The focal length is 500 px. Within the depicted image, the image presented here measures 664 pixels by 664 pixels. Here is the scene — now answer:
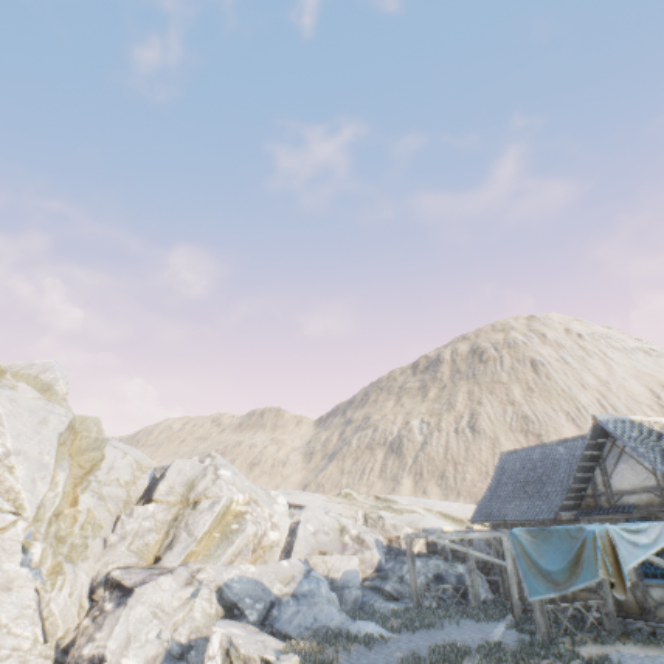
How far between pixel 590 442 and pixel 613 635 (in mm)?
5530

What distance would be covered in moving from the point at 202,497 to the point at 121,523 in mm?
3645

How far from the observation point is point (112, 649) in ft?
51.1

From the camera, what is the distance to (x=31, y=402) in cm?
2255

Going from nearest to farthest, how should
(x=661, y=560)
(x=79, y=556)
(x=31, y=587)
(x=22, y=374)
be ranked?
(x=661, y=560)
(x=31, y=587)
(x=79, y=556)
(x=22, y=374)

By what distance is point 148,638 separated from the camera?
1625 cm

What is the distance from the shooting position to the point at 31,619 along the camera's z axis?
16107mm

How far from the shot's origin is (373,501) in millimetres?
39525

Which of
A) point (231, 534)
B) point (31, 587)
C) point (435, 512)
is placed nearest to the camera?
point (31, 587)

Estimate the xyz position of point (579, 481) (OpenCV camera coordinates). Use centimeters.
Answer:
(839, 516, 1760)

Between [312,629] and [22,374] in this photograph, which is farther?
[22,374]

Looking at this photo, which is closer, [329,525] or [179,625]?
[179,625]

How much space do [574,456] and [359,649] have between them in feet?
36.7

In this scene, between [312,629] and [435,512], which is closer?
[312,629]

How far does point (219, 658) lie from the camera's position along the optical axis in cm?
1326

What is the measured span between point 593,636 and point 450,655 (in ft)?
14.3

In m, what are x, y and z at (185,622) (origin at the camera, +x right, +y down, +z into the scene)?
(-5.19, 10.22, 17.08)

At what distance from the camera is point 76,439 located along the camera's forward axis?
24763 mm

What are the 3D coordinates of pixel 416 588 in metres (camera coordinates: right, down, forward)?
(3.42, 10.68, 20.86)

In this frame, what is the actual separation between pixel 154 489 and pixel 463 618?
14757mm

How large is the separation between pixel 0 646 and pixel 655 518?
20.6 meters

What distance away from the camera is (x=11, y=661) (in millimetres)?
15059

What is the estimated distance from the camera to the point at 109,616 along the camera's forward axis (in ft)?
55.2
